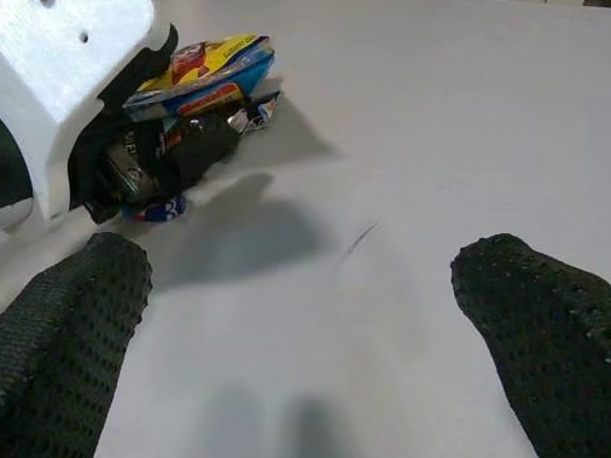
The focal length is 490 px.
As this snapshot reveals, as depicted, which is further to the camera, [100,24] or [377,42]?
[377,42]

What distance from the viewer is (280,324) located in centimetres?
19.0

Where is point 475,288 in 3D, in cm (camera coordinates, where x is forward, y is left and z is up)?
(9.7, -3.3, -1.1)

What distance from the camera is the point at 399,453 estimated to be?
5.89 inches

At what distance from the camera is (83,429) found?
7.0 cm

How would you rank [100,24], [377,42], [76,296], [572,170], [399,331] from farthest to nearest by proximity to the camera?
1. [377,42]
2. [572,170]
3. [399,331]
4. [100,24]
5. [76,296]

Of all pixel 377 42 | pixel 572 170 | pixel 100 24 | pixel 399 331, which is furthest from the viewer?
pixel 377 42

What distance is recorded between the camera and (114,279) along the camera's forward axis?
0.083 metres

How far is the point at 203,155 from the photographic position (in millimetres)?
271

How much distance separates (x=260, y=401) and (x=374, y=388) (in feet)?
0.127

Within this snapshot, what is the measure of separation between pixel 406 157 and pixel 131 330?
21.5cm

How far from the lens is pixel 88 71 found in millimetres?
138

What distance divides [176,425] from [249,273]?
0.071 m

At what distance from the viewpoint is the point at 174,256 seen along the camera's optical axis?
0.736 feet

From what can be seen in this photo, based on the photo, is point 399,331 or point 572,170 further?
point 572,170

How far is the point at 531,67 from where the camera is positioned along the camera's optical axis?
0.357m

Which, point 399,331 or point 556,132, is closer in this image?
point 399,331

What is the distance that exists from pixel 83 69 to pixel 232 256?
10.7 centimetres

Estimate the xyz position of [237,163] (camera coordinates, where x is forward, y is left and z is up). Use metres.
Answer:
(0.282, 0.040, 0.038)

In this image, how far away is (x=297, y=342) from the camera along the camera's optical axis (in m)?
0.183

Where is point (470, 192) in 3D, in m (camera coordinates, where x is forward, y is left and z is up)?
(0.246, -0.081, 0.018)

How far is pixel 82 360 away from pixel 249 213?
0.178 meters

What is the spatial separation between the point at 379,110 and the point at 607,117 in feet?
0.433
